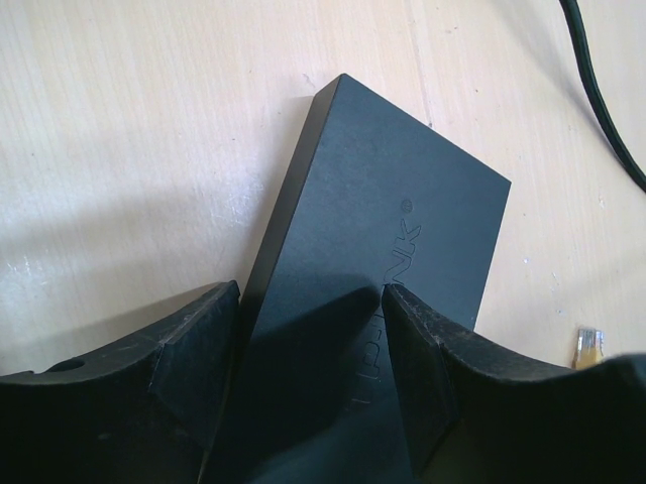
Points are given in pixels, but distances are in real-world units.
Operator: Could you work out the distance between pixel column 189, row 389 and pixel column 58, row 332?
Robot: 0.061 m
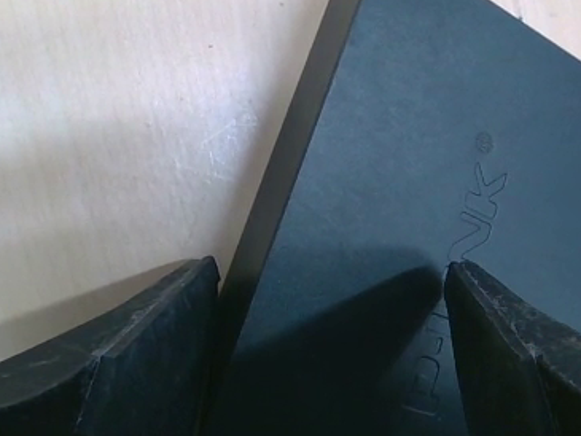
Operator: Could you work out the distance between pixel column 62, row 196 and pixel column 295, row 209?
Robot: 0.051 m
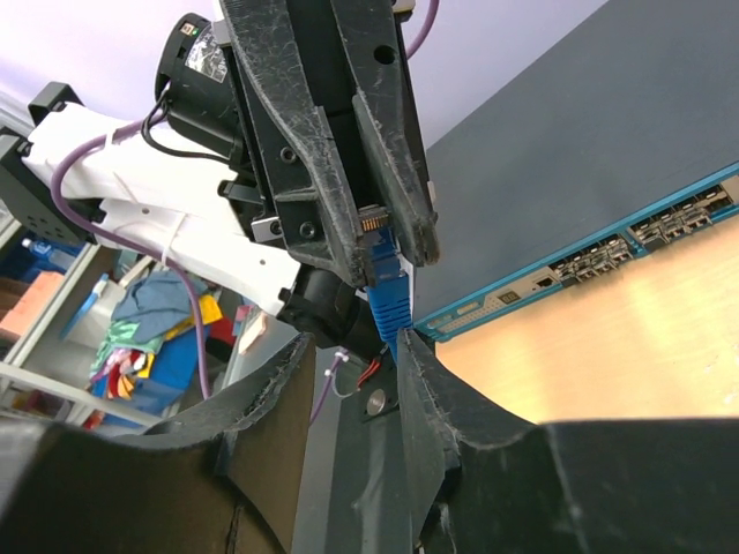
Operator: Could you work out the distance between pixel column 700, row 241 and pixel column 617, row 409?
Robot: 0.128 m
